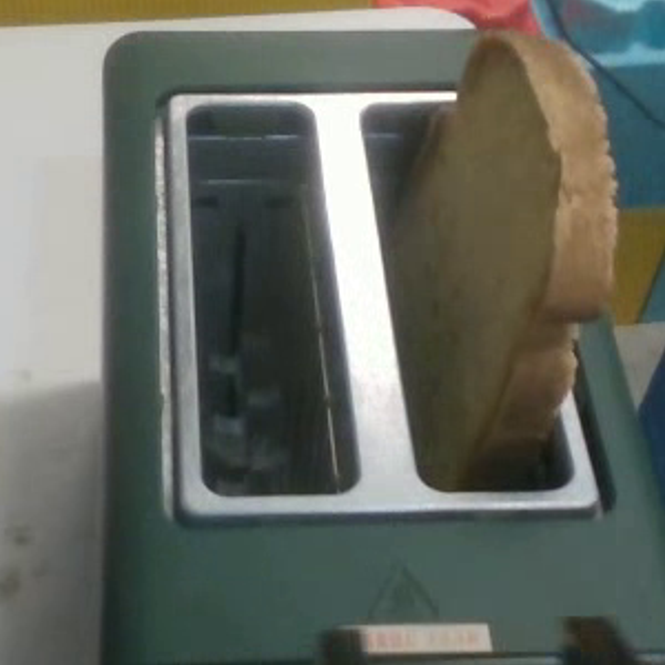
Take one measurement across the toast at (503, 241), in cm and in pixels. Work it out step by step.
Actual span ≈ 10.5 cm
Endpoints: (503, 32), (503, 475)
Apparent span = 475 - 32 = 443 px
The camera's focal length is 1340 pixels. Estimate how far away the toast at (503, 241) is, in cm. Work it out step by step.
Distance from the camera = focal length · actual span / apparent span = 1340 · 10.5 / 443 = 31.8 cm
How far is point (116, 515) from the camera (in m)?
0.291
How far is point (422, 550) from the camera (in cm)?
28.4
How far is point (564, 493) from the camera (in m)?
0.295
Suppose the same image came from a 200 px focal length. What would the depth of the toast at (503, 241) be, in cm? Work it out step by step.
Distance from the camera = focal length · actual span / apparent span = 200 · 10.5 / 443 = 4.7 cm
